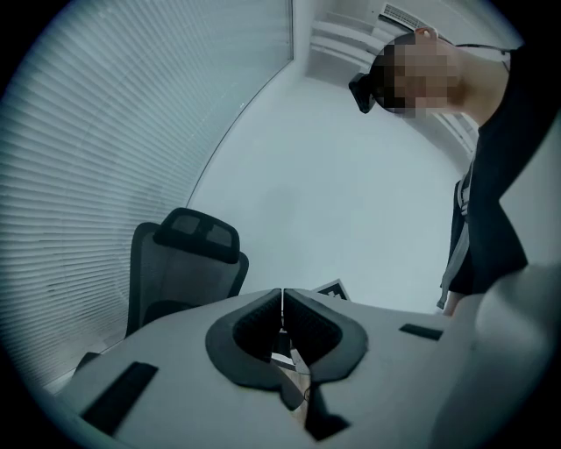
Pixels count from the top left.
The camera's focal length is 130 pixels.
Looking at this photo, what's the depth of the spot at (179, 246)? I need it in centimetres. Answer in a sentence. I'd say 47.2 cm.
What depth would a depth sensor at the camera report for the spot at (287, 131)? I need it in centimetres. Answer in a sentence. The depth is 75.1 cm.
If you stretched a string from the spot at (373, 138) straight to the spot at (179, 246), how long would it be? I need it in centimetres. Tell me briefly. Best guess: 138.5 cm.
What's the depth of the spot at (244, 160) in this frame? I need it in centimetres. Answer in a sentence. Its depth is about 71.0 cm.
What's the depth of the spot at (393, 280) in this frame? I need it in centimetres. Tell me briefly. About 70.2 cm.
